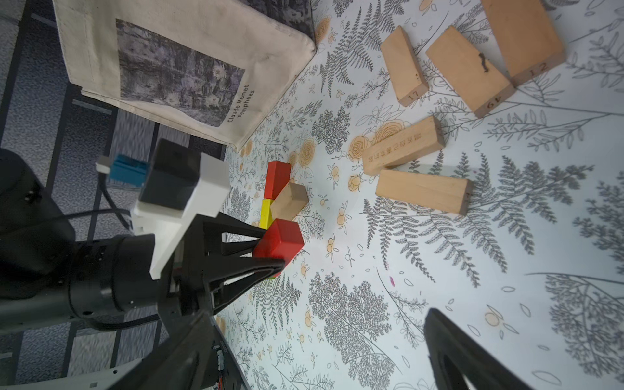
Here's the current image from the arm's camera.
Gripper needs to go left or right to reach the plain wood block seen at (289,200)? Tell me briefly.
Answer: My answer: left.
Gripper needs to go left or right to reach the yellow block seen at (266,213)? Tell me briefly.
Answer: My answer: left.
Gripper needs to go left or right to reach the red block seen at (277,178)? Tell me briefly.
Answer: My answer: left.
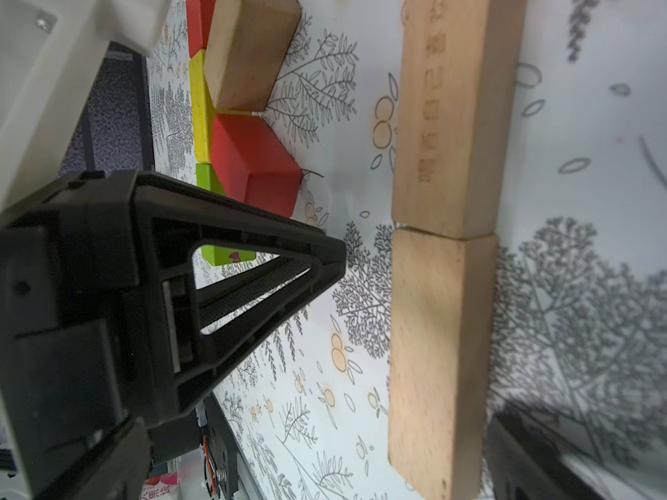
Gripper needs to go left or right to reach the plain block? Tell me briefly.
Answer: My answer: right.
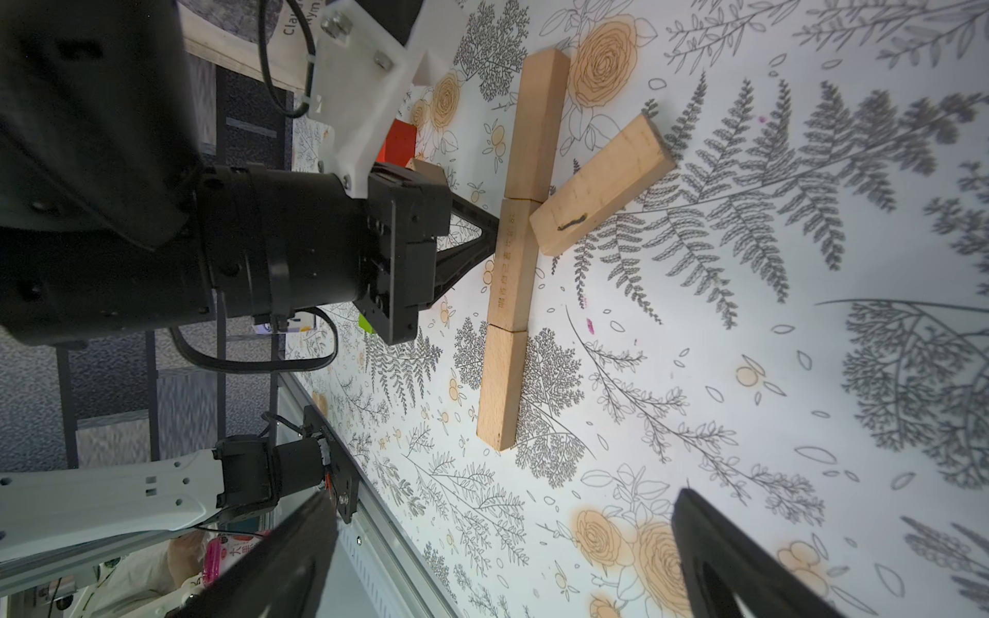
Gripper needs to go left or right to reach the table cover seen at (803,375)? Tell me briefly.
Answer: My answer: right.
